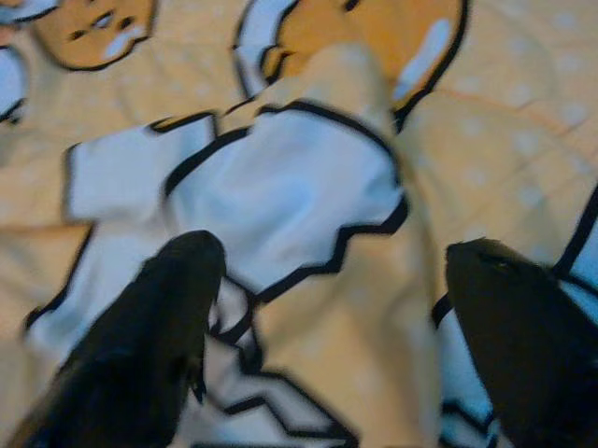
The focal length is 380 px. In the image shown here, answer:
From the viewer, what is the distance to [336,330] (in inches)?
6.46

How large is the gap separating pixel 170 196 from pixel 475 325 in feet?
0.510

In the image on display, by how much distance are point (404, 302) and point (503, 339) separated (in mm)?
89

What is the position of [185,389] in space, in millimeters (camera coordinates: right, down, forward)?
(-23, 33, 76)

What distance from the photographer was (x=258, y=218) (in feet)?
0.574

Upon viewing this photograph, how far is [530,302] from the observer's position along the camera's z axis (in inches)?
2.73

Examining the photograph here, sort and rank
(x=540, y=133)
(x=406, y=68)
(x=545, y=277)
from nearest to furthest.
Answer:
(x=545, y=277)
(x=540, y=133)
(x=406, y=68)

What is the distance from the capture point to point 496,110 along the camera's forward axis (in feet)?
0.629

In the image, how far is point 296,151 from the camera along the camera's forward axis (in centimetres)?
17.6

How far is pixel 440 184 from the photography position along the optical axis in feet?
0.611

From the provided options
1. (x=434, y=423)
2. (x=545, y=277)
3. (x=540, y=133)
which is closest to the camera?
(x=545, y=277)

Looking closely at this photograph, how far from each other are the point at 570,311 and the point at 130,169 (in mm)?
208

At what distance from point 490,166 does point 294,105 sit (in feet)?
0.323

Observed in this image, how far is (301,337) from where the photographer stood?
16.7cm

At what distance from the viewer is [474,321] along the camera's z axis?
0.292ft

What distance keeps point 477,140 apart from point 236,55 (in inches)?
6.44

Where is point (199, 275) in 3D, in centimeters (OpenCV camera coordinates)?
(-2.3, 1.2, 8.7)

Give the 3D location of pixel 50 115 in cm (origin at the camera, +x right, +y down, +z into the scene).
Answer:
(-19.5, -8.5, 29.7)

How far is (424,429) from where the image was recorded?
15.4cm

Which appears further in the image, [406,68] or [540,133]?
[406,68]

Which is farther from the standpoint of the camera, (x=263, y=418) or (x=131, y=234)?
(x=131, y=234)

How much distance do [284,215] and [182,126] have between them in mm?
90

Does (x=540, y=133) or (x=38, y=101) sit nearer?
(x=540, y=133)
